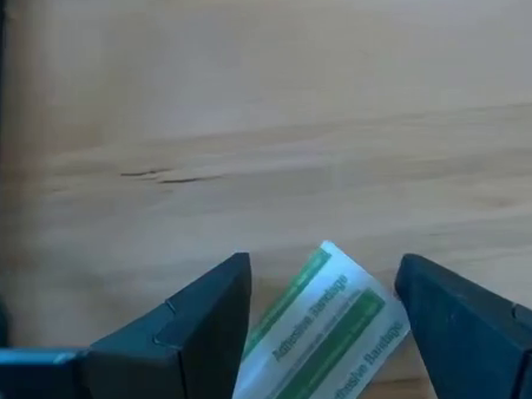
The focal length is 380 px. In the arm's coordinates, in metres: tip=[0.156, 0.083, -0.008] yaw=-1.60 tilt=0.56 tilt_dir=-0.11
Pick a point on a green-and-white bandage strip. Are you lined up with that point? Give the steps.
Green-and-white bandage strip: at (327, 334)
Going straight down, the gripper lands at: (335, 274)
Gap right in the image ≈ -0.004 m
Gap up in the image ≈ -0.016 m
Image right, in the arm's axes = (cos(yaw), sin(yaw)) = (cos(-1.60), sin(-1.60)) = (-0.029, -1.000)
Image up, in the arm's axes = (-sin(yaw), cos(yaw)) = (1.000, -0.029)
Move = gap right × image right + gap up × image up = -0.004 × (-0.029, -1.000) + (-0.016) × (1.000, -0.029) = (-0.016, 0.004) m
New position = tip + move = (0.156, 0.083) + (-0.016, 0.004) = (0.140, 0.087) m
Distance to move = √((-0.016)² + 0.004²) = 0.016 m
Lined up (within 0.02 m)? 0.016 < 0.02, so yes
